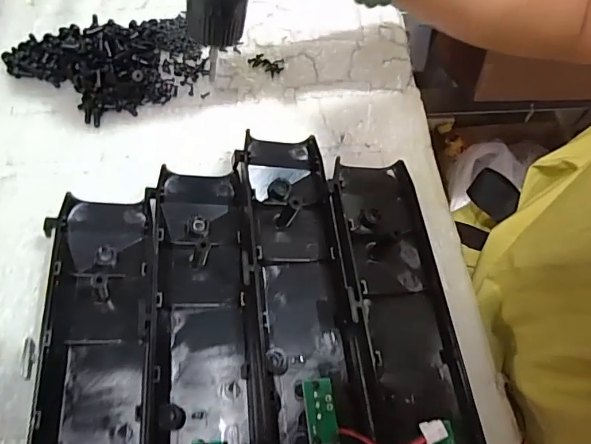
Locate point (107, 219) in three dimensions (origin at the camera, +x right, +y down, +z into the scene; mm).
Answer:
(-113, -1, 270)

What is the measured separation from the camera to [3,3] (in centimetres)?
35.5

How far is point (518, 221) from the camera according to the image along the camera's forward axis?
29.1 centimetres

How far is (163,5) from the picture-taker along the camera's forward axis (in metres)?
0.362

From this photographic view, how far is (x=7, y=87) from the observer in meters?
0.316

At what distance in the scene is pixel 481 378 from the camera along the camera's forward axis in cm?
25.6

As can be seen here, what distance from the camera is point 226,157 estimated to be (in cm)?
30.5

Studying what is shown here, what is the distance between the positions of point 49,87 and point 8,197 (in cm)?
8.8

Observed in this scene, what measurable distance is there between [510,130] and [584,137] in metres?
0.959

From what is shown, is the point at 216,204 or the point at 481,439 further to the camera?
the point at 216,204

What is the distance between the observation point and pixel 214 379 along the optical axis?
239mm

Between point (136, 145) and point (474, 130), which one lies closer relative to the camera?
point (136, 145)

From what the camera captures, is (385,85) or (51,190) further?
(385,85)

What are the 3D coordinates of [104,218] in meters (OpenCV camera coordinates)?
(-0.115, -0.002, 0.269)

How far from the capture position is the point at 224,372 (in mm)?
240

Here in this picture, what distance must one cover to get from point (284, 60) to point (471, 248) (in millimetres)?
209

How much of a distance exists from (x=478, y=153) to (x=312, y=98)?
2.593 feet

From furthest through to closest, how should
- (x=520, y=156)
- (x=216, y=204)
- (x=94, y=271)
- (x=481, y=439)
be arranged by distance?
(x=520, y=156)
(x=216, y=204)
(x=94, y=271)
(x=481, y=439)

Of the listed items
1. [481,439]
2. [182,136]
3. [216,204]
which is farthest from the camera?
[182,136]

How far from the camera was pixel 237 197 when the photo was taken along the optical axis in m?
0.284

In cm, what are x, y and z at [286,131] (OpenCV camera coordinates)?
(-0.6, -6.3, 31.8)

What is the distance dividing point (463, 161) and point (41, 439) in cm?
97.1
